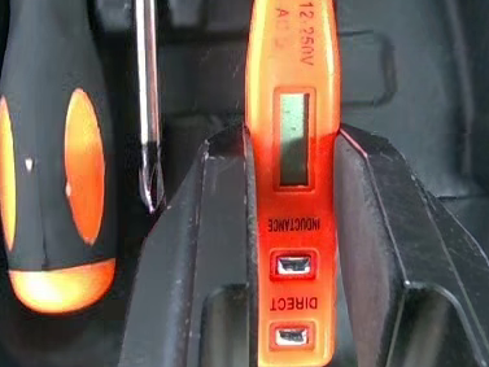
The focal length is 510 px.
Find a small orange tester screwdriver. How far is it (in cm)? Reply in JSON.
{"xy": [293, 66], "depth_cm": 9.1}
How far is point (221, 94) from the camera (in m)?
0.119
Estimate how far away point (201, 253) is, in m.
0.062
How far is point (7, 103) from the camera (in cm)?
10.3
